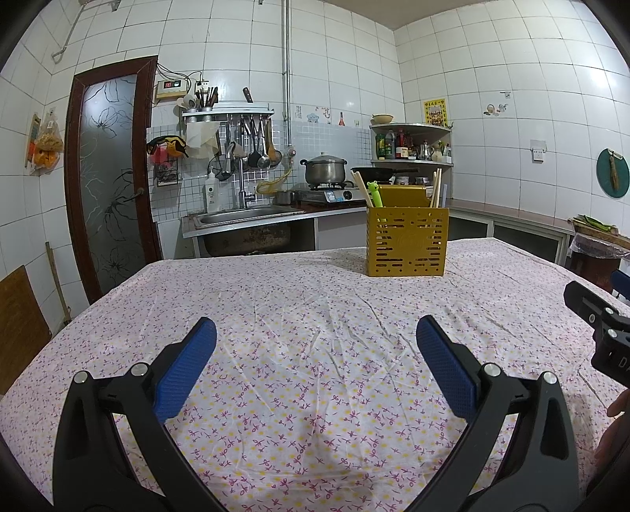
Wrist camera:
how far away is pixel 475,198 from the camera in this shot 174 cm
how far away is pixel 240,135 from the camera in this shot 136 cm
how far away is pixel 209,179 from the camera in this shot 135 cm
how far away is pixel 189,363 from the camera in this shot 8 cm
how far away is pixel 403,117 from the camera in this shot 215 cm
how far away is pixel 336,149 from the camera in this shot 183 cm
